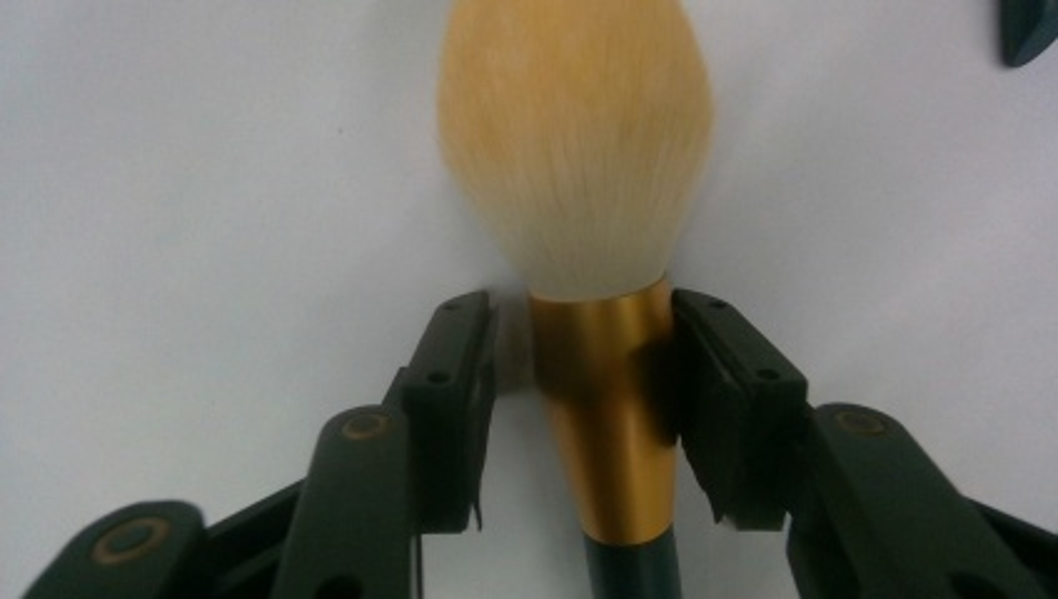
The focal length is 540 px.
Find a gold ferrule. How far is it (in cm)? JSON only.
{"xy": [600, 340], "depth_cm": 7.2}
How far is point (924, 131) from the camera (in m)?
0.102
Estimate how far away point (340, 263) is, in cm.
10.4
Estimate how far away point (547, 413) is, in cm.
8.0
